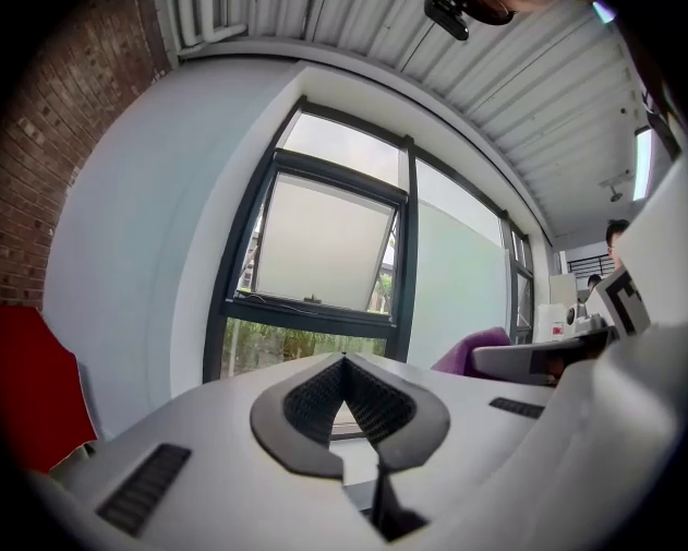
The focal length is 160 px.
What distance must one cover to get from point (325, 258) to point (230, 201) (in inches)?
22.41

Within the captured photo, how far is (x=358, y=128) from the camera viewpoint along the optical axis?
38.21 inches

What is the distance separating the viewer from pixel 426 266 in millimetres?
943

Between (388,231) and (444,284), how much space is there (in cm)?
50.4

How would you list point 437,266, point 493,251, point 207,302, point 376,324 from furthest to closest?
point 493,251 → point 437,266 → point 376,324 → point 207,302

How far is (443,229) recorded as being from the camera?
1046 millimetres

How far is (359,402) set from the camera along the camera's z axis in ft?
0.277

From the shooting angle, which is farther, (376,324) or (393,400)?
(376,324)

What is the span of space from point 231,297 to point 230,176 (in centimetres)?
46.8

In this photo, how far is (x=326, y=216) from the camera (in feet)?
3.115

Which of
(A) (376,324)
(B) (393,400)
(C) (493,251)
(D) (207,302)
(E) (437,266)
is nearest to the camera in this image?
(B) (393,400)

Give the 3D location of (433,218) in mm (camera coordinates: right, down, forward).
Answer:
(620, -393, 1026)

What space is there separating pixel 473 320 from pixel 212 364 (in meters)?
1.644

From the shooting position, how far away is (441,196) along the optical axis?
110.4cm

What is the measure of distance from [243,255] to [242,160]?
1.284 ft

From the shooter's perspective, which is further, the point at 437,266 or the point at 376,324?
the point at 437,266

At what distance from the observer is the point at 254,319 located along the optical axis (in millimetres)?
613

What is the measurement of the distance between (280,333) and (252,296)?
230 mm

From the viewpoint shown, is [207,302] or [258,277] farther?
[258,277]

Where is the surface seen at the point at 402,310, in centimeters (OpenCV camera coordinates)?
(29.0, 17.3, 77.7)

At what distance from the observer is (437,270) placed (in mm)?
974

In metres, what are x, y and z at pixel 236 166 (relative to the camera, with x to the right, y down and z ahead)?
(-0.405, -0.409, 0.484)

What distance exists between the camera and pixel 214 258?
0.526 metres
